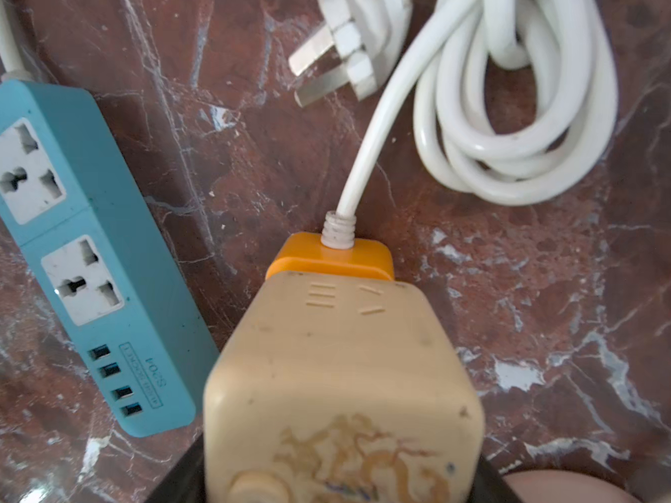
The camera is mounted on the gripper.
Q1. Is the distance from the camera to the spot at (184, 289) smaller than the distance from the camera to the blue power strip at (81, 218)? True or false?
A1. false

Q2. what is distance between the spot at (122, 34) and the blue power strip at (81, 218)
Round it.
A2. Just about 0.08 m.

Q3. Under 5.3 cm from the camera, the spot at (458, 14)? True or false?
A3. false

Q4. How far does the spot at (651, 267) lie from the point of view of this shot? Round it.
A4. The spot at (651, 267) sits about 0.14 m away.

